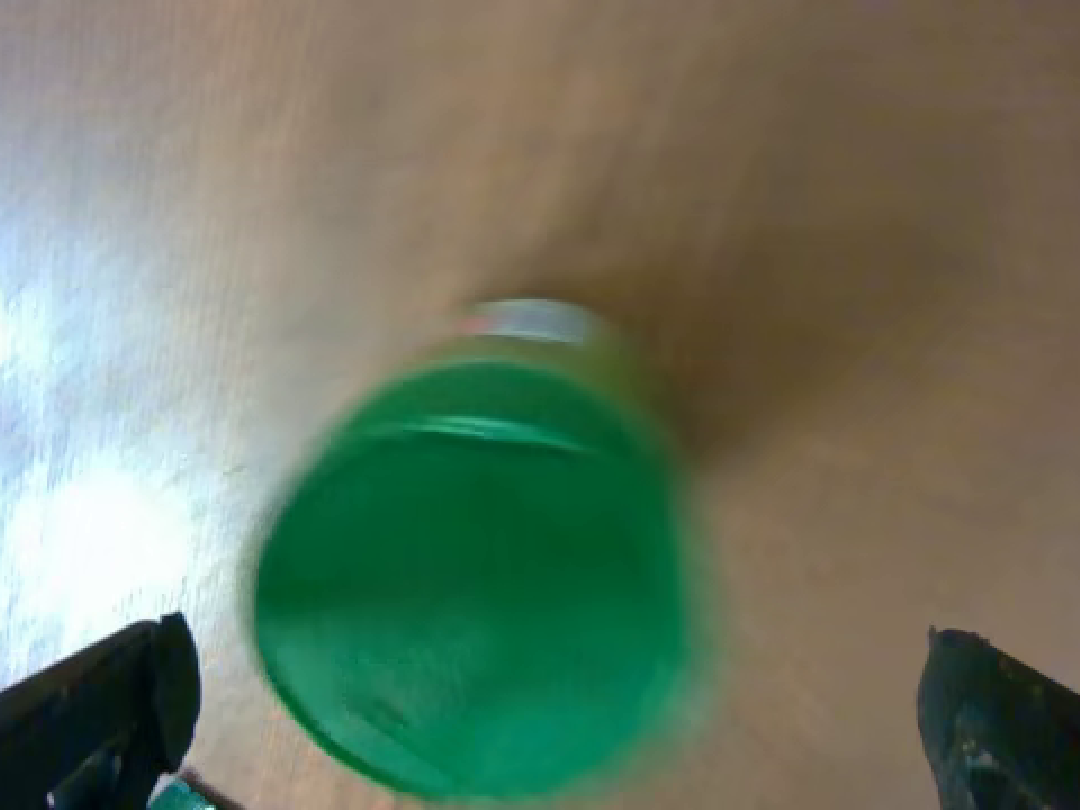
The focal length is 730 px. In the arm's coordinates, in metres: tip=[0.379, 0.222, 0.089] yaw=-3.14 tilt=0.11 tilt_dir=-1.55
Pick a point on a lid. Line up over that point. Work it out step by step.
Lid: at (469, 574)
Where the gripper would land: (539, 636)
Gap right in the picture ≈ -0.010 m
Gap up in the picture ≈ 0.010 m
Picture right, in the arm's axes = (cos(yaw), sin(yaw)) = (cos(-3.14), sin(-3.14)) = (-1.000, -0.002)
Picture up, in the arm's axes = (-sin(yaw), cos(yaw)) = (0.002, -1.000)
Move = gap right · picture right + gap up · picture up = -0.010 · (-1.000, -0.002) + 0.010 · (0.002, -1.000) = (0.010, -0.010) m
Goal = tip + move = (0.379, 0.222) + (0.010, -0.010) = (0.389, 0.212) m
Distance to move = √(0.010² + (-0.010)²) = 0.014 m
Lined up before the move (within 0.02 m)? 0.014 < 0.02, so yes
